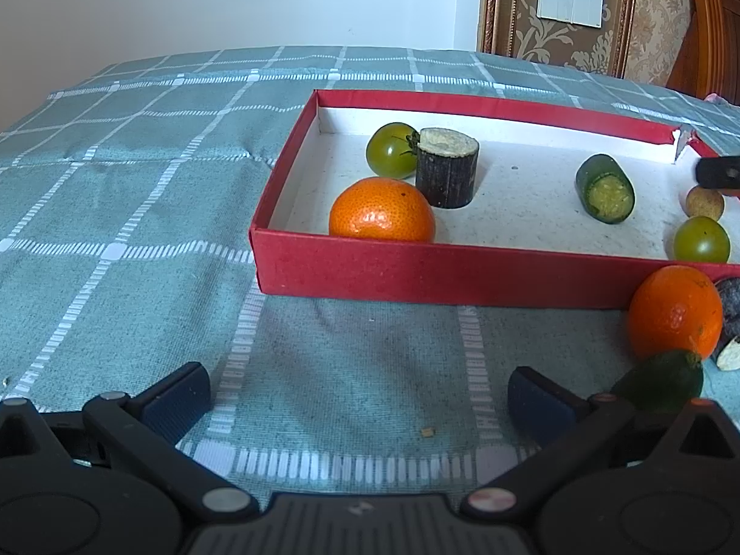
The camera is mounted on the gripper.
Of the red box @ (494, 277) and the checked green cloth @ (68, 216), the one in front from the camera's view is the red box.
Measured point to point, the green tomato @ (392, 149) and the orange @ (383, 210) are 84 mm apart.
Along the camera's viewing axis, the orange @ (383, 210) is 171 mm out.
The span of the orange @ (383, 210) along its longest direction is 39 mm.
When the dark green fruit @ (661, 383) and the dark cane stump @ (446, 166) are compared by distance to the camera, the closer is the dark green fruit.
